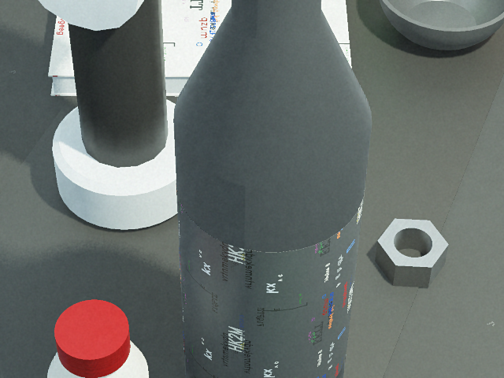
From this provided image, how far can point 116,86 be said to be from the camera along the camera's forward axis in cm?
63.8

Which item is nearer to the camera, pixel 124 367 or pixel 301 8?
pixel 301 8

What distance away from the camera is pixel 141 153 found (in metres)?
0.677

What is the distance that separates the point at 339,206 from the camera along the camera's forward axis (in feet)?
1.603

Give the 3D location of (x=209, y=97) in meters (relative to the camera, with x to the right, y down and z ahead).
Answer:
(-0.016, -0.033, 0.465)

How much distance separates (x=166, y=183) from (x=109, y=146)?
3.6cm

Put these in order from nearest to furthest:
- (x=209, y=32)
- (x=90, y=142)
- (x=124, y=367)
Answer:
(x=124, y=367)
(x=90, y=142)
(x=209, y=32)

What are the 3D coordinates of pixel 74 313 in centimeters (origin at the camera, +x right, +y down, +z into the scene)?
(-7.3, 5.1, 52.6)

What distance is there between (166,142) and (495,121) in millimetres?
201

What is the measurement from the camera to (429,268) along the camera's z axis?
0.661m

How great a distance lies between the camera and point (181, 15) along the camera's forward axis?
79.4cm

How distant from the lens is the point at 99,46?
0.620 m

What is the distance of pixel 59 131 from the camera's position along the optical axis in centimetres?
70.0

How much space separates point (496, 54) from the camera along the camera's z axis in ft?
2.617

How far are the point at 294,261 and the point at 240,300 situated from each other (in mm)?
33

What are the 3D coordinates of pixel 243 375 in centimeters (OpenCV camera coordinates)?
(-0.4, 8.1, 55.6)

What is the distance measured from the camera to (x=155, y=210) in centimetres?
68.7

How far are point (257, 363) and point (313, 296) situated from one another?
4.7 centimetres

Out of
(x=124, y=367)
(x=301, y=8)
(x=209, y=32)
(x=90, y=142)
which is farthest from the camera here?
(x=209, y=32)

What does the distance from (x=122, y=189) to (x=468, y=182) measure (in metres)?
0.197

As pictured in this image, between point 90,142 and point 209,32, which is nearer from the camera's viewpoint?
point 90,142

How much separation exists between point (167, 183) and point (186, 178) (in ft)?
0.619
